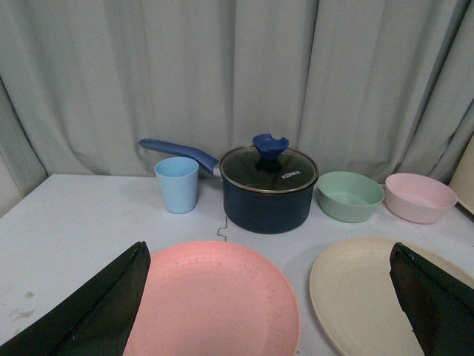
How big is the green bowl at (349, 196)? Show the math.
Physical span ≈ 11.6 cm
Edge pixels: (318, 195), (384, 198)
Span in the image = sqrt((384 - 318)^2 + (198 - 195)^2) = 66 px
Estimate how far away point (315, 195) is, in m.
0.609
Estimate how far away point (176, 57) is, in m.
0.492
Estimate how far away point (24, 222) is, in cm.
52.3
